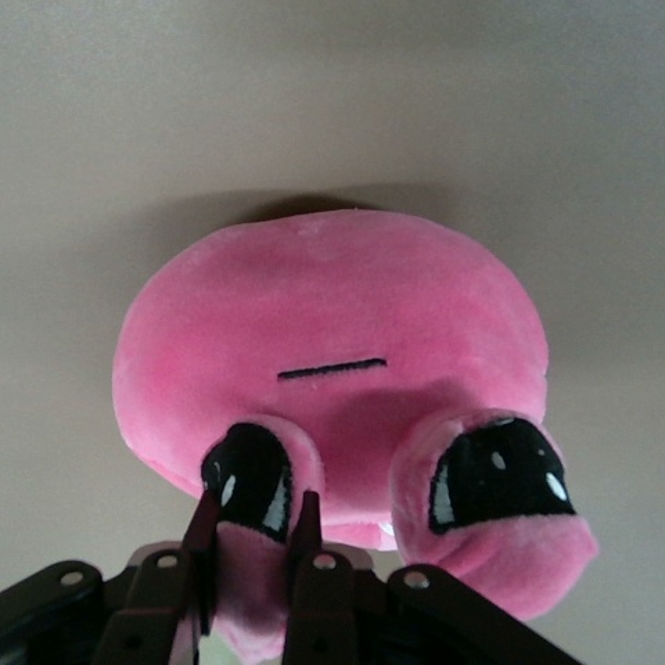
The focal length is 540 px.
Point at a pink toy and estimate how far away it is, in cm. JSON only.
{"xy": [369, 347], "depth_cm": 17.6}
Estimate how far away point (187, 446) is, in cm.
18.1
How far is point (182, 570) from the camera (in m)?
0.115
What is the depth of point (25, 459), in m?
0.363
